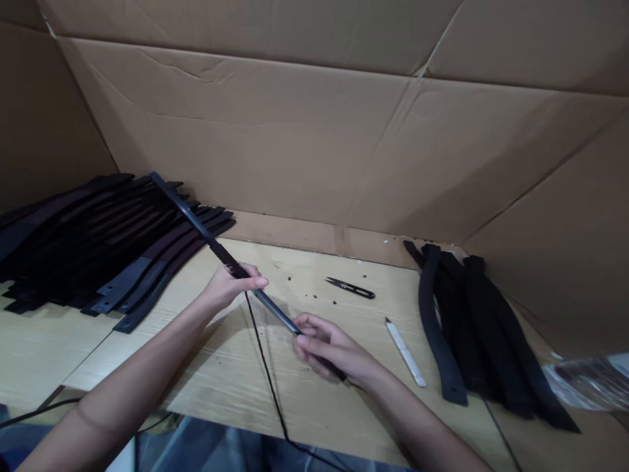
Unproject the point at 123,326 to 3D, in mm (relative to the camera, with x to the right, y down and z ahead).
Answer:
(-289, 184, 265)

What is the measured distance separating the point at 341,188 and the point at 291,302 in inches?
15.68

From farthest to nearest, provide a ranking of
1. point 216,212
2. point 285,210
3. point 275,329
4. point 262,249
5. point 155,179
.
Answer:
point 285,210 > point 216,212 > point 262,249 > point 275,329 > point 155,179

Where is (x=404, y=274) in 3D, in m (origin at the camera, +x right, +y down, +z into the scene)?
(0.208, 0.123, 0.534)

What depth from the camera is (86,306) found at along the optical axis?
10.40 inches

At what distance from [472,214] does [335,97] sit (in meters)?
0.510

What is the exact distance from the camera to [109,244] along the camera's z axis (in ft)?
1.044

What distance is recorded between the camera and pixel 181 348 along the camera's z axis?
22.6 centimetres

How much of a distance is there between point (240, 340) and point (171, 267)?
22.6 centimetres

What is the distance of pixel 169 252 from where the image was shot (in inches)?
14.90

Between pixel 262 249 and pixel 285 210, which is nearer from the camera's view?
pixel 262 249

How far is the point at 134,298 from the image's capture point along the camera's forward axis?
29.3cm

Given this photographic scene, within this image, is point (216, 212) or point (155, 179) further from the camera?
point (216, 212)

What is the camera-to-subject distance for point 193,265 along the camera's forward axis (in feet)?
1.313

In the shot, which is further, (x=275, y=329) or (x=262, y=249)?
(x=262, y=249)

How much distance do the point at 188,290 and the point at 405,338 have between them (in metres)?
0.403

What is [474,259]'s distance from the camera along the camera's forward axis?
1.930 feet

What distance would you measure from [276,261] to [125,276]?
0.293m

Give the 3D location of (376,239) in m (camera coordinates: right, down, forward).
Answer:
(0.175, 0.012, 0.647)

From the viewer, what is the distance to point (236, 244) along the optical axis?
0.485m

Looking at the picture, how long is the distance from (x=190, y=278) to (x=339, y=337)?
0.306m

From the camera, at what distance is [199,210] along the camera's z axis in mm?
522

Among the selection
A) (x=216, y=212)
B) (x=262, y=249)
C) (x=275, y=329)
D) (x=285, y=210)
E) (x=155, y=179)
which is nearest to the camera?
(x=155, y=179)
